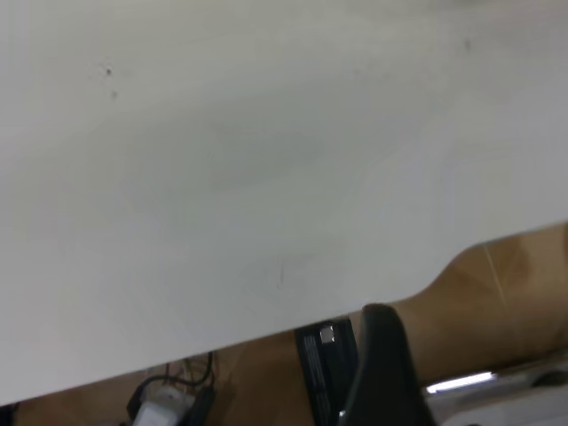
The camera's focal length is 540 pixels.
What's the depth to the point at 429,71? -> 422 mm
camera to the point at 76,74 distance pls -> 431 mm
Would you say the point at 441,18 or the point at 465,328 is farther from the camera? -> The point at 465,328
